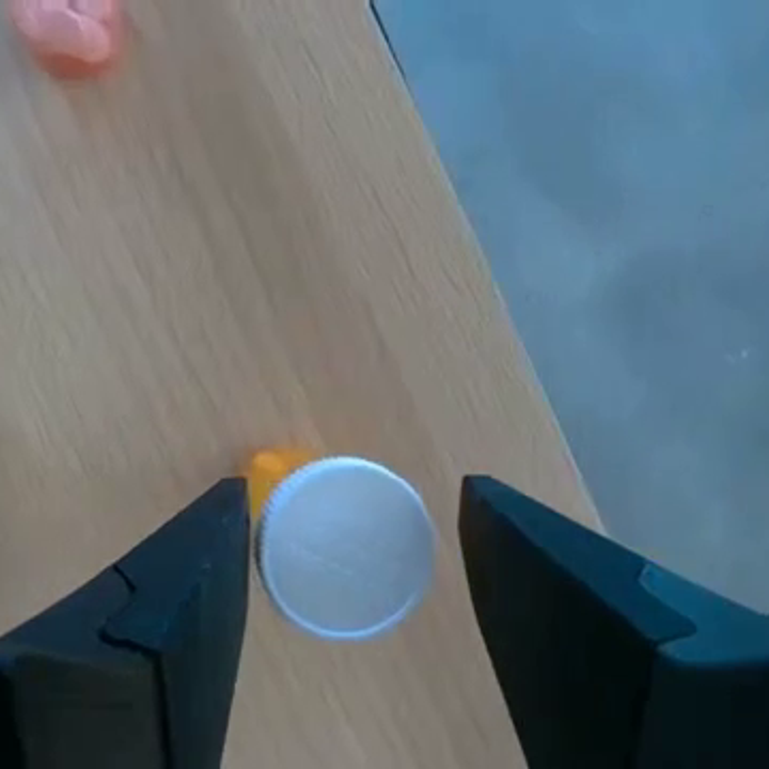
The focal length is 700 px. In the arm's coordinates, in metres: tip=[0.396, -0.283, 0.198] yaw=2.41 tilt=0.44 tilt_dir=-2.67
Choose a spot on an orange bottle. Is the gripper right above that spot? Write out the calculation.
Orange bottle: at (338, 543)
Where the gripper would land: (365, 503)
Offset right in the image ≈ -0.007 m
Offset up in the image ≈ -0.005 m
Image right, in the arm's axes = (cos(yaw), sin(yaw)) = (cos(2.41), sin(2.41)) = (-0.744, 0.668)
Image up, in the arm's axes = (-sin(yaw), cos(yaw)) = (-0.668, -0.744)
Move = offset right × image right + offset up × image up = -0.007 × (-0.744, 0.668) + (-0.005) × (-0.668, -0.744) = (0.009, -0.001) m
New position = tip + move = (0.396, -0.283) + (0.009, -0.001) = (0.405, -0.284) m
Distance to move = √(0.009² + (-0.001)²) = 0.009 m
Lined up (within 0.02 m)? 0.009 < 0.02, so yes
